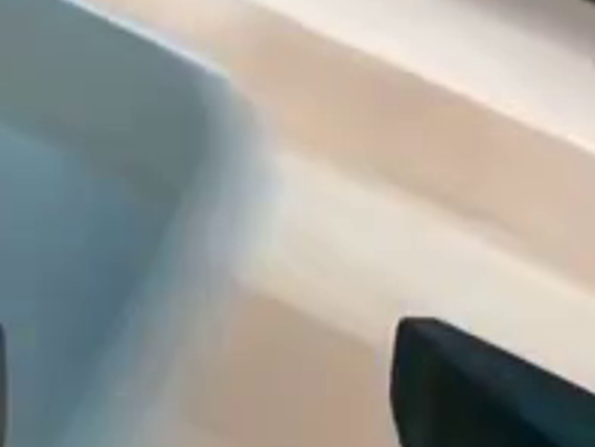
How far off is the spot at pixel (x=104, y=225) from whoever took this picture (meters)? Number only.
0.280

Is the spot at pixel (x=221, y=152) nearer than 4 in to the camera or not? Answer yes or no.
no

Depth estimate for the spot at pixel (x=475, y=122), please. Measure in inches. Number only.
12.8

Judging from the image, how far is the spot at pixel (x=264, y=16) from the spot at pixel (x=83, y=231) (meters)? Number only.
0.094

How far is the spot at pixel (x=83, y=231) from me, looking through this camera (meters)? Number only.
0.277

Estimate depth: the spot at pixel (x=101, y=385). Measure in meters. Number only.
0.267

